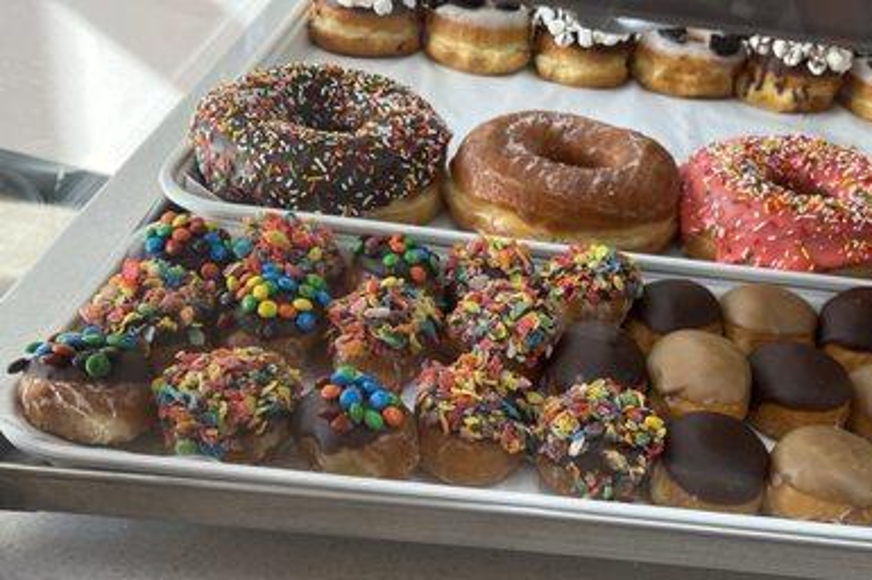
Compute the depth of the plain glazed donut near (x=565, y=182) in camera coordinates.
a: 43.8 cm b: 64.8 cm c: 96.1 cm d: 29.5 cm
c
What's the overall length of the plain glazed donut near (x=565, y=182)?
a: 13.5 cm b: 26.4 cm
a
